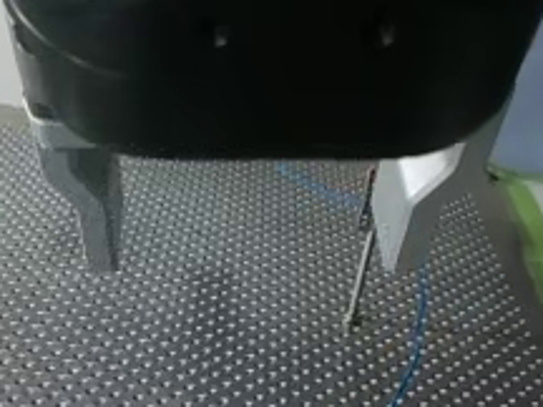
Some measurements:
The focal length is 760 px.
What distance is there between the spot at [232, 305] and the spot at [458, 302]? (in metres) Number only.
0.237
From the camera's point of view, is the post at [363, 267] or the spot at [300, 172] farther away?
spot at [300, 172]
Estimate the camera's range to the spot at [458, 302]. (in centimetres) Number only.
81.0
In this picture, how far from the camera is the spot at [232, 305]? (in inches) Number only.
29.5
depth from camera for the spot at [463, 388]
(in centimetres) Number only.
69.5
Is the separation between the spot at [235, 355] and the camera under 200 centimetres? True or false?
True.
